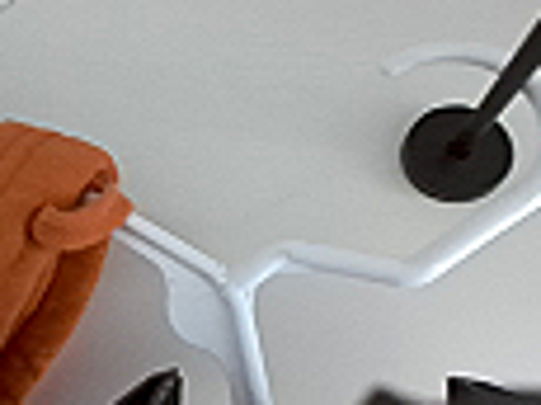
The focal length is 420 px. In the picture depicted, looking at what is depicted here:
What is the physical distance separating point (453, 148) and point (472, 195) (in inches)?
0.87

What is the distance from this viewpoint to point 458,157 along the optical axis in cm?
19.3

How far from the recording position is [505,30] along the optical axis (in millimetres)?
211

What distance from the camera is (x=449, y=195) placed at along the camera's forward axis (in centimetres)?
19.2

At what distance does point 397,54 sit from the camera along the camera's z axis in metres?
0.212

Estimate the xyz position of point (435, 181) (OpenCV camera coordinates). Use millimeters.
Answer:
(72, -9, 193)

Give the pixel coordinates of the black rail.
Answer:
(538, 35)

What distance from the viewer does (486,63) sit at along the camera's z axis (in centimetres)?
20.7

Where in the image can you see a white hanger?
(317,261)

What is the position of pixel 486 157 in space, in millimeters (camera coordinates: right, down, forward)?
(94, -20, 194)

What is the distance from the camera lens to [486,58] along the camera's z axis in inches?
8.16

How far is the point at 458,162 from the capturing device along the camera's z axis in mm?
194

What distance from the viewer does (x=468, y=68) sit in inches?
8.17
